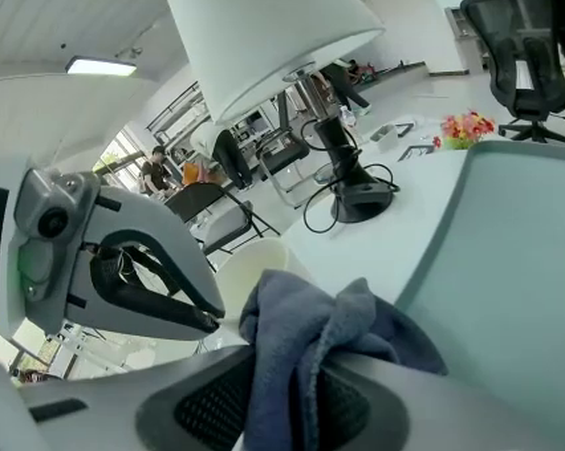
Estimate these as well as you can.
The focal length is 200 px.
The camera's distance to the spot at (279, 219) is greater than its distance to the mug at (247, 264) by 1.69m.
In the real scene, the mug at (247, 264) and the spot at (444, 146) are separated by 0.63m, point to point.
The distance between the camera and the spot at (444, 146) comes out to 0.47m.
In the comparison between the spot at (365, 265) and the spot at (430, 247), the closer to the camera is the spot at (430, 247).
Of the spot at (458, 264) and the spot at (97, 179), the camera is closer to the spot at (97, 179).
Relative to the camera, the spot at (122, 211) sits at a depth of 0.10m.
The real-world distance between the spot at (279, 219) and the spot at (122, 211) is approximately 1.76m.
